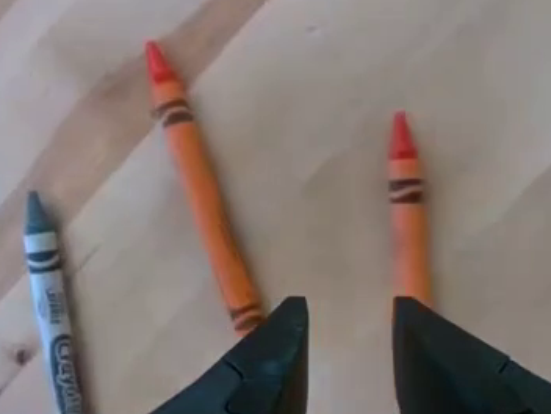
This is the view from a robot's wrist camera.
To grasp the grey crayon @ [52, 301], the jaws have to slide left.
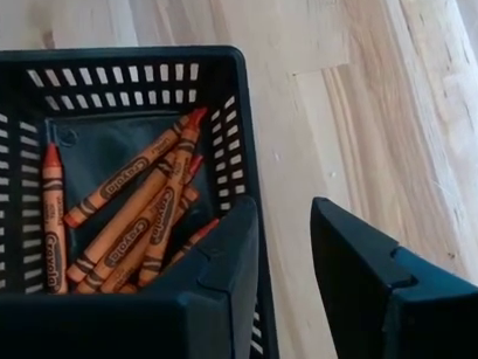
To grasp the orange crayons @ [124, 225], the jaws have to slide left.
